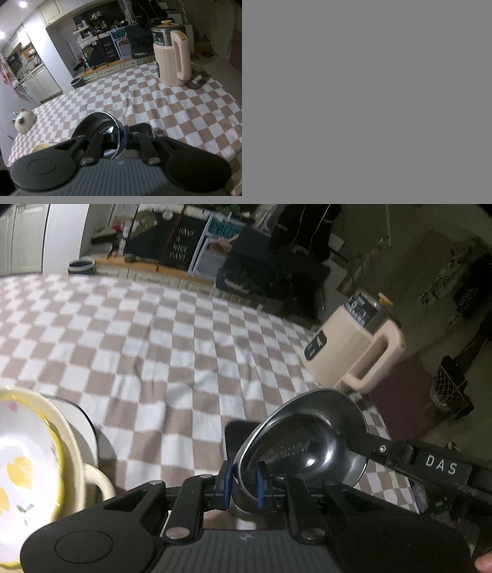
Depth ordering question: the dark flat square plate at (145, 128) in front of the cream jug kettle at (171, 60) relative to the camera? Yes or no?
=> yes
For this image, determine the depth of point (81, 23). No need to be exact. Spell it out.
=> one thousand four hundred eighty-five millimetres
Estimate the distance that separates the dark flat square plate at (145, 128) and the cream jug kettle at (171, 60). No need to be exact. Spell it out.
=> two hundred sixteen millimetres
Which one is closer to the lens, point (156, 27) or point (78, 138), in this image?
=> point (78, 138)
I need to know which is nearer the camera, point (79, 63) or point (96, 150).
=> point (96, 150)
point (134, 22) or point (95, 91) nearer to camera
=> point (95, 91)
